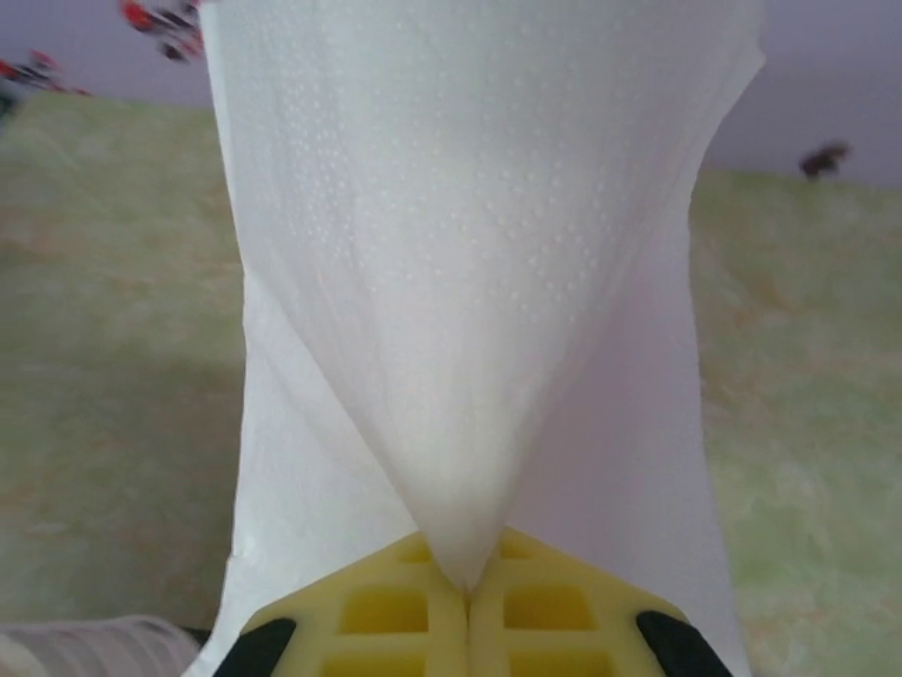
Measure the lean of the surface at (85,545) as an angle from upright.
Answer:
~90 degrees
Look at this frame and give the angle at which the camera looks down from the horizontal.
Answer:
~64 degrees
